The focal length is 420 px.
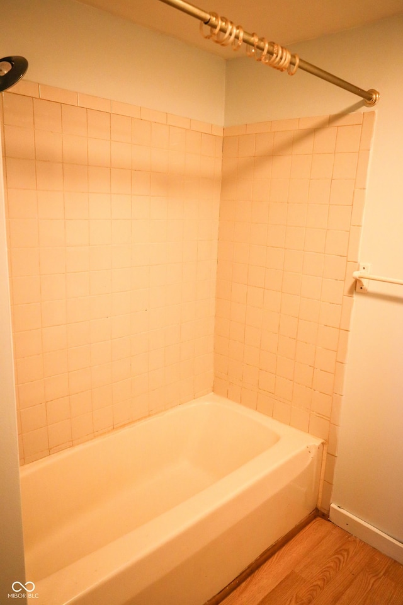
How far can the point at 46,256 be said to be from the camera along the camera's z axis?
1767 mm

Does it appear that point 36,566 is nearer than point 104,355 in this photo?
Yes

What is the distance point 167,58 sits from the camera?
2.03m

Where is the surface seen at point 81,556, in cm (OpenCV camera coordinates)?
(-51, 107, 176)

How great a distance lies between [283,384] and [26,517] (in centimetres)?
138

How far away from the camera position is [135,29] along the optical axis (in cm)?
187

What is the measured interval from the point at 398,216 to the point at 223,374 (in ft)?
4.46

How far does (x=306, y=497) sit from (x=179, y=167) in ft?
5.95

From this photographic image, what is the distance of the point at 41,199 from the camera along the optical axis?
1715mm

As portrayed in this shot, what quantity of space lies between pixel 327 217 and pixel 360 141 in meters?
0.36

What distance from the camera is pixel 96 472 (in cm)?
204

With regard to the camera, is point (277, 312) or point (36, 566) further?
point (277, 312)

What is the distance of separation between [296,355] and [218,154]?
3.96 feet

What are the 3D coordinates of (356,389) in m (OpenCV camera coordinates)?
(0.74, 0.42, 2.00)

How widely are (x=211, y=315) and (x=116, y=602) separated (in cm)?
156

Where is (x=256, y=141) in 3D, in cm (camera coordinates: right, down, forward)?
(29, -86, 222)

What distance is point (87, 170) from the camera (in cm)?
184

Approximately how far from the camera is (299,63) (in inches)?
53.6

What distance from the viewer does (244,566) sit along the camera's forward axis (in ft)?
5.95

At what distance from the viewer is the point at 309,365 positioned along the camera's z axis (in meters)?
2.15

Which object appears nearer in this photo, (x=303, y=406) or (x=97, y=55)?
(x=97, y=55)
